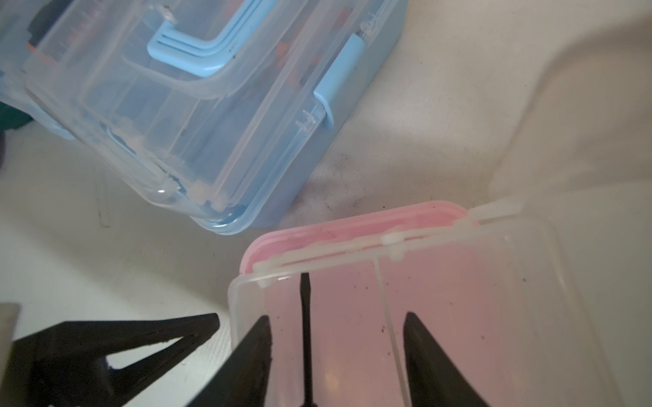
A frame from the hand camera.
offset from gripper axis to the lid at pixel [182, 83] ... left 8 centimeters; up 9 centimeters
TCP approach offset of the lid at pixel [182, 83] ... 7 centimeters
